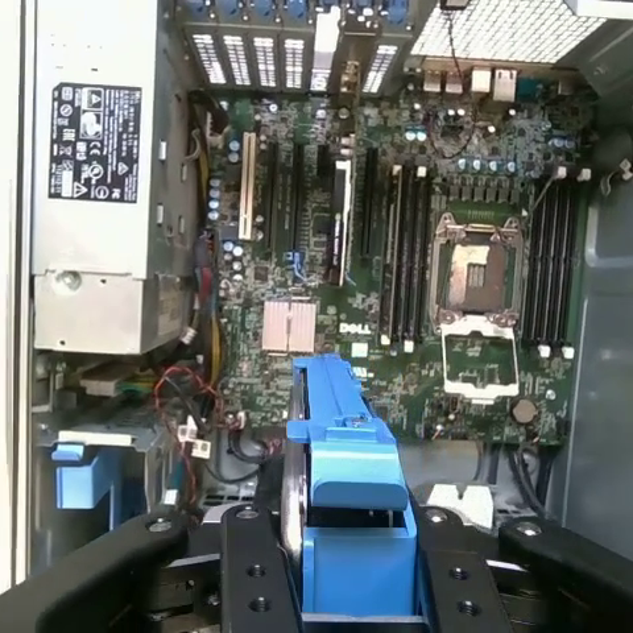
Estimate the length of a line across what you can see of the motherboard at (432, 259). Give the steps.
Physical size ≈ 30.6 cm
Edges: (220, 249), (577, 267)
Apparent size = √((577 - 220)² + (267 - 249)²) = 357 px
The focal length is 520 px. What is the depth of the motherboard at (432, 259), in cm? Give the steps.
Distance = focal length × physical size / apparent size = 520 × 30.6 / 357 = 44.6 cm
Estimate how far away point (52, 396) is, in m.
0.33
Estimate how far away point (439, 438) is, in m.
0.46
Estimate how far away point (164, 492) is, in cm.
37.6
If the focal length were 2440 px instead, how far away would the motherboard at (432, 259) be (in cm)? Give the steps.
Distance = focal length × physical size / apparent size = 2440 × 30.6 / 357 = 209.1 cm
